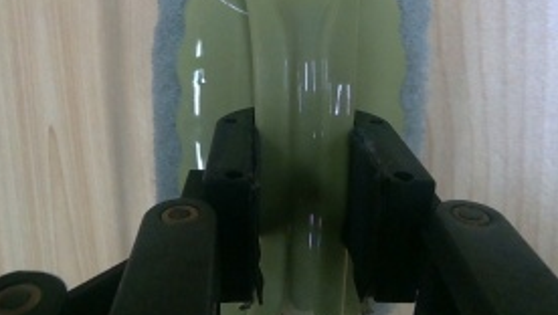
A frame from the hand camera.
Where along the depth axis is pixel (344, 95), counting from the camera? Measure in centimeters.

9.7 cm

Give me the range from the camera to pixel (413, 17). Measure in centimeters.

14.4 cm

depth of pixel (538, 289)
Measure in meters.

0.058 m

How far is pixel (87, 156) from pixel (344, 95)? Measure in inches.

5.9 in

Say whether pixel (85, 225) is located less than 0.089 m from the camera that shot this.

No

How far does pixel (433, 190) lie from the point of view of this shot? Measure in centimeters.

7.7 cm

